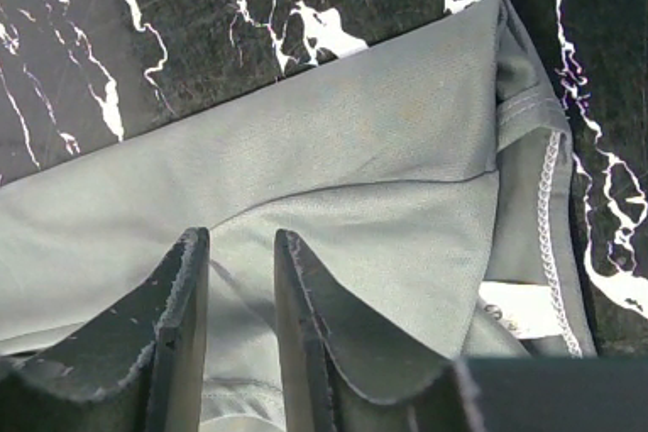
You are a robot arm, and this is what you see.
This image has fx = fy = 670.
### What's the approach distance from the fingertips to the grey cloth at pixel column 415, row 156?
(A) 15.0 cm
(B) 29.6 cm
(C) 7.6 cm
C

